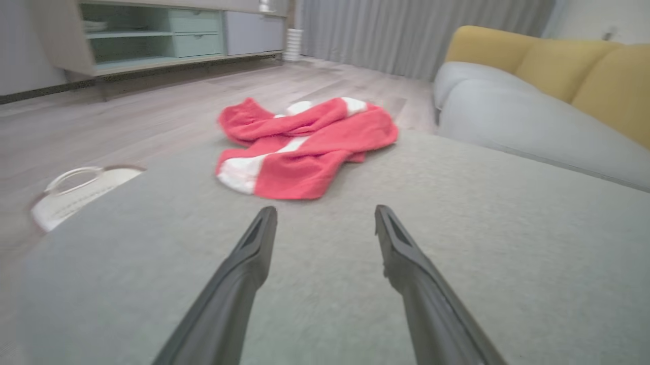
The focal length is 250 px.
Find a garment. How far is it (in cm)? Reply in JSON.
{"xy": [304, 147], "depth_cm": 26.1}
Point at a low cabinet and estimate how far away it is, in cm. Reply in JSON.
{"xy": [152, 36], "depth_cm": 155.0}
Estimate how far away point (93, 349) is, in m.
0.134
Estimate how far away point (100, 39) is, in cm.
130.8
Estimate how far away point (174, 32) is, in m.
1.556
